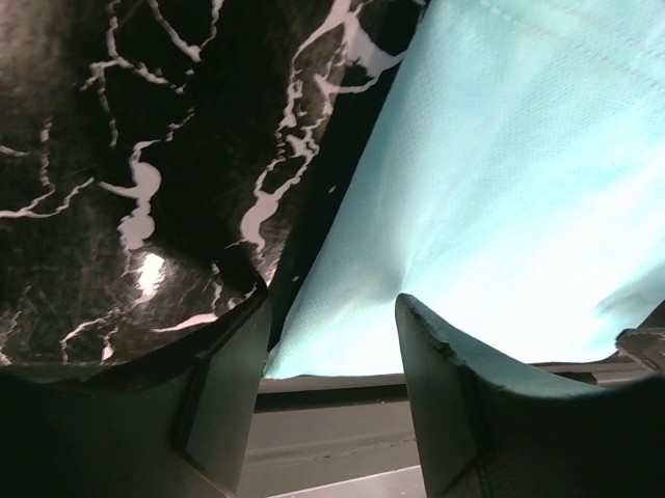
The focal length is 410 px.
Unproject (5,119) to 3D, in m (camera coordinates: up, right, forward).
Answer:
(0.028, -0.069, 0.084)

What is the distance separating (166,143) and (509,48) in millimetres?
89

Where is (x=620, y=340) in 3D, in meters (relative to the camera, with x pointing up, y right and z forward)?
(-0.049, 0.161, 0.224)

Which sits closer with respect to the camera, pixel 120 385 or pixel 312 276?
pixel 120 385

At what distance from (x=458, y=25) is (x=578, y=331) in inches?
8.06

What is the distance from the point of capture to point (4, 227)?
0.099 meters

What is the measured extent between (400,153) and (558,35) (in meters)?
0.049

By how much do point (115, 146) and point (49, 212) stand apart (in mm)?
25

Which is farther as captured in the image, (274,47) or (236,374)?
(236,374)

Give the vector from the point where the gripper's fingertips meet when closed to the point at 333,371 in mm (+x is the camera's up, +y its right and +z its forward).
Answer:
(-32, 1, 24)

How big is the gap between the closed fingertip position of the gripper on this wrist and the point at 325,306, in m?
0.006

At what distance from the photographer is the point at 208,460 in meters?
0.089

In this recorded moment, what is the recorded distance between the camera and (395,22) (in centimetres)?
9.7

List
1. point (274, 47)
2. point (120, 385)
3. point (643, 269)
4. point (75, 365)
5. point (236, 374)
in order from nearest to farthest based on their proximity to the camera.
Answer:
point (120, 385)
point (274, 47)
point (236, 374)
point (75, 365)
point (643, 269)

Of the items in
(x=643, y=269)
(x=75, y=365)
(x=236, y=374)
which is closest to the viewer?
(x=236, y=374)

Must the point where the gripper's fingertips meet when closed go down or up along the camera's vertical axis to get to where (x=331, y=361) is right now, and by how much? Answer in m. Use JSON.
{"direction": "down", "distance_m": 0.026}

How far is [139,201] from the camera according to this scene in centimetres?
10.7

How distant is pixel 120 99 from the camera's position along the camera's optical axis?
88mm

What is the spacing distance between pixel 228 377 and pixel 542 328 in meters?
0.179

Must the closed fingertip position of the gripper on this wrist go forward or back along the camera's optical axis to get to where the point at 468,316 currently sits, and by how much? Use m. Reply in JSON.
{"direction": "forward", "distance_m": 0.031}

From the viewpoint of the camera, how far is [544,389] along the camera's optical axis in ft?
0.215

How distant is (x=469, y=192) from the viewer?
0.426 ft

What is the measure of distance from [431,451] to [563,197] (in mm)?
102

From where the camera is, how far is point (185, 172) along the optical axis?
0.347 feet

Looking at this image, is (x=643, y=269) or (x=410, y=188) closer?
(x=410, y=188)

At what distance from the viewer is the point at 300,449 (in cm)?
25.7

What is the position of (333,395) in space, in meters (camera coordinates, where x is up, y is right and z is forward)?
(-0.081, -0.001, 0.230)
